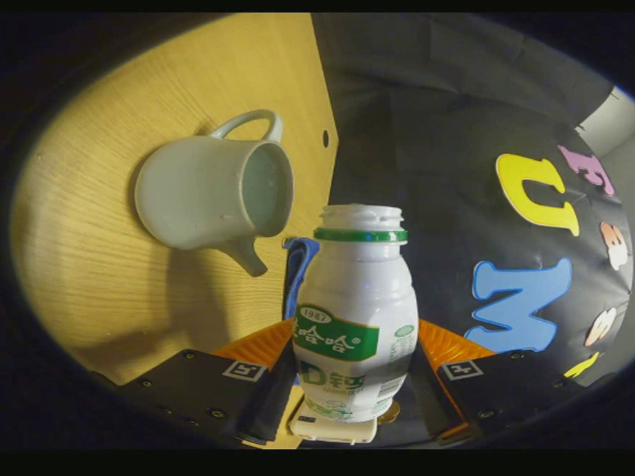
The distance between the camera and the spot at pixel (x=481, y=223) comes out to 17.6 in.
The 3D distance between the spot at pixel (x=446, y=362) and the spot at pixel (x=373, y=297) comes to 2.0 in.
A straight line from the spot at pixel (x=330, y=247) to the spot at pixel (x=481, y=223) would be 22.0 in long.
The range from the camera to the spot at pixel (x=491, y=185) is 17.5 in.
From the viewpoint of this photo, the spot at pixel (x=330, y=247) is 3.5 in away.
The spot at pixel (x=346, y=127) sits 22.6 in from the camera.
